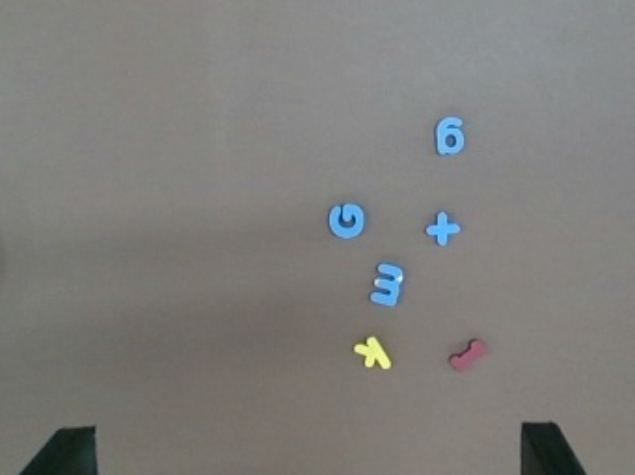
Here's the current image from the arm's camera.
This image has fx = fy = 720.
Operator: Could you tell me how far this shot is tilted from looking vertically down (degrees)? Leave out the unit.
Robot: 10
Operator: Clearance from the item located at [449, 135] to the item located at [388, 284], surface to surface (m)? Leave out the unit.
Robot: 0.109
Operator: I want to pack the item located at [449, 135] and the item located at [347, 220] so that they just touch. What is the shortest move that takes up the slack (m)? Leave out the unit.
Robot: 0.086
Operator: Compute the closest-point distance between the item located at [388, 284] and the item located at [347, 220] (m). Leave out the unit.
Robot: 0.036
